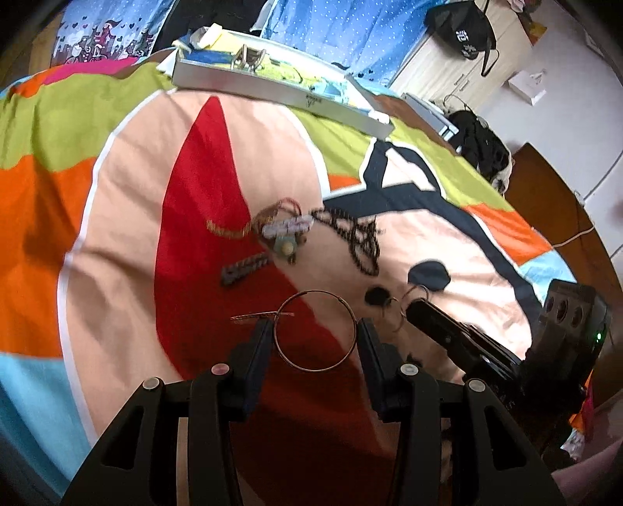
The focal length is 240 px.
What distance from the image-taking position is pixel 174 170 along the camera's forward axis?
190mm

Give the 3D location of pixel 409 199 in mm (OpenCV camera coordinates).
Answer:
(153, -100, 351)

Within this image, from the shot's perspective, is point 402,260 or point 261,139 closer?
point 261,139

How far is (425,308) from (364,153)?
0.25 metres

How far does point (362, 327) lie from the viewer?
10.8 cm

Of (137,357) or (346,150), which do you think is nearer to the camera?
(137,357)

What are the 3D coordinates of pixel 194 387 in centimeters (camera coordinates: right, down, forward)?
(-4.0, 4.2, 6.5)

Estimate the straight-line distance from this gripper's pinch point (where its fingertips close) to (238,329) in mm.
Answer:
56

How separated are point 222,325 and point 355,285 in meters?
0.14

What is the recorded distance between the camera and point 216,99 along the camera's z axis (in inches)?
8.62

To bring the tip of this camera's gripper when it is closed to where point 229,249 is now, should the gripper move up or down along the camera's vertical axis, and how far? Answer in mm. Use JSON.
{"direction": "up", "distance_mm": 46}

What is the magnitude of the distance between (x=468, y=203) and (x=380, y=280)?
39.0 cm

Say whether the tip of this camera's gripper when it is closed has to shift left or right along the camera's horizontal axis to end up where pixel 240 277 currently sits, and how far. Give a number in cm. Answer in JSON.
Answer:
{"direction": "left", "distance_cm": 6.0}

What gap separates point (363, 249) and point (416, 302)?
5.38 inches

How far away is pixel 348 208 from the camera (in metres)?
0.31

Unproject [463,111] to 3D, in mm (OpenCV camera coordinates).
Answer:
(744, -744, 830)

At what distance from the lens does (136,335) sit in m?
0.11

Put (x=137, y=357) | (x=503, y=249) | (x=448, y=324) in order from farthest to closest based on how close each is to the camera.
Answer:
(x=503, y=249) > (x=448, y=324) > (x=137, y=357)

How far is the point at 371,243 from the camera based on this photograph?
30.2 cm

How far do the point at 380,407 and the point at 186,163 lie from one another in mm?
246

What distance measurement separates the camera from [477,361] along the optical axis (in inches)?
4.13

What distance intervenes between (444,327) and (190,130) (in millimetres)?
290

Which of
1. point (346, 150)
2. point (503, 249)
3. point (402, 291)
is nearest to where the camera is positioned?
point (402, 291)

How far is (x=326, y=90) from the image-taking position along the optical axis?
11.42 inches

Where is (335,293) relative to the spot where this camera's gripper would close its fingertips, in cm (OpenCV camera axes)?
(2.1, -0.6, 9.3)

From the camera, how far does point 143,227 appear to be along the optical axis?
160 millimetres
